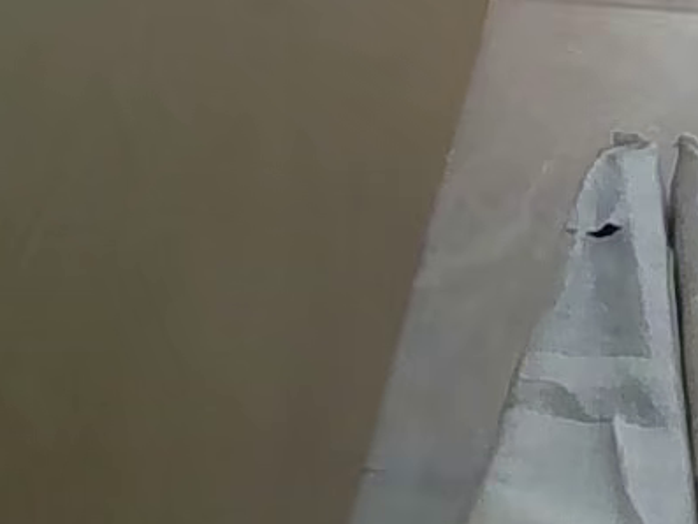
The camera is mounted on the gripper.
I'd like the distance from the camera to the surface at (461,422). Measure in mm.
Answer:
885 mm
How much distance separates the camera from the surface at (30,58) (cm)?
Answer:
37.9 cm
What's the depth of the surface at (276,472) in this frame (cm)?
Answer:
65.9 cm
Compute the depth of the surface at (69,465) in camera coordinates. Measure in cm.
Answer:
43.0 cm
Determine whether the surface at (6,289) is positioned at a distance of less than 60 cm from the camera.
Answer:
Yes
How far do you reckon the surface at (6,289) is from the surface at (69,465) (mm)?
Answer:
82 mm
